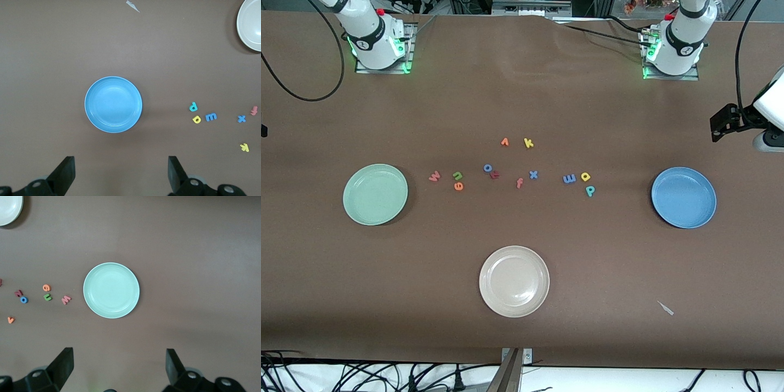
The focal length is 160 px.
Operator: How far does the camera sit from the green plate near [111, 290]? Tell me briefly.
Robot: Depth: 57.2 cm.
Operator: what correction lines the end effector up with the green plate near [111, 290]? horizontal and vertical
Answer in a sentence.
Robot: Correction is 5.9 cm to the left and 2.7 cm up.
